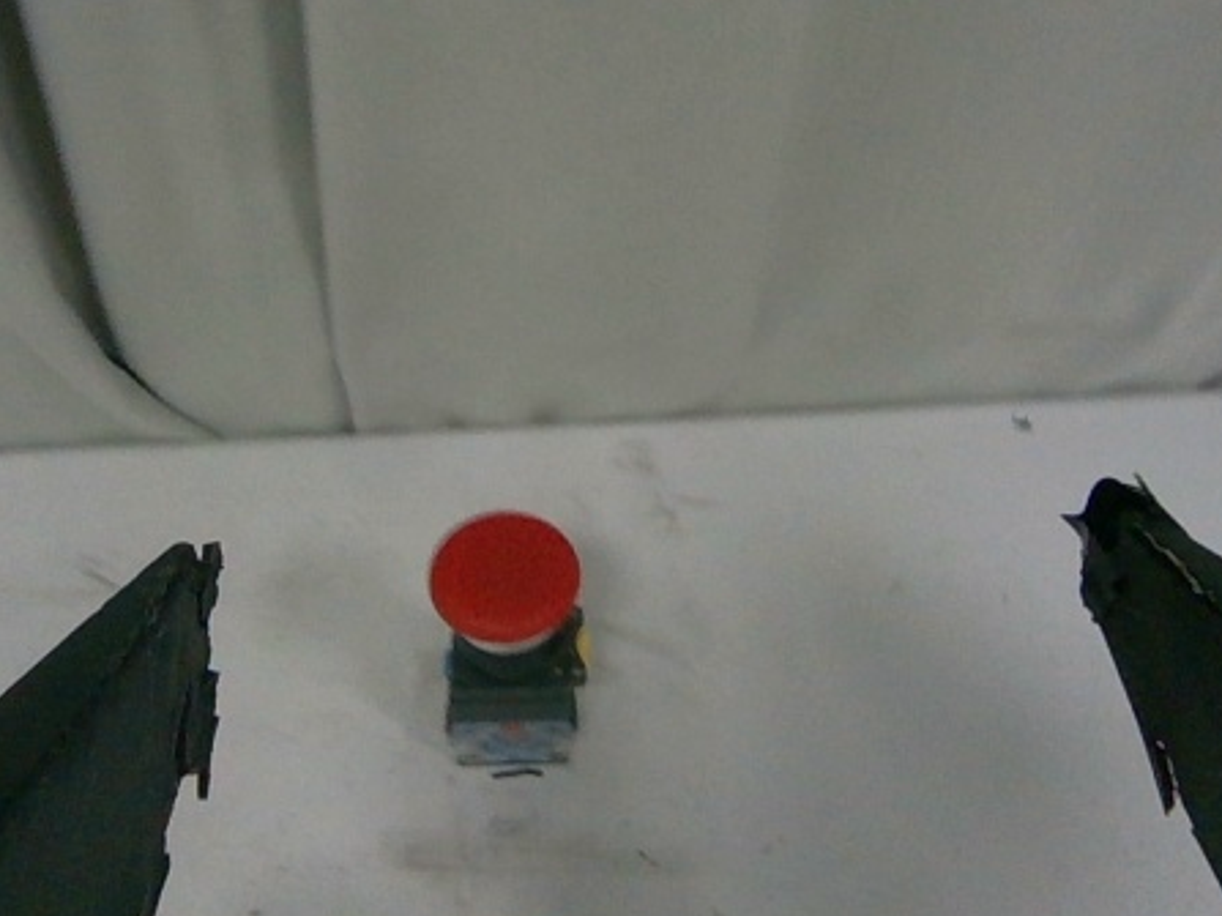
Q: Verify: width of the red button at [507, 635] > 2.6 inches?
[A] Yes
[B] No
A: B
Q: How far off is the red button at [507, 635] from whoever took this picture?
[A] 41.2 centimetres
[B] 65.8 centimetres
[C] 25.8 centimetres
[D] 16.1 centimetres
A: C
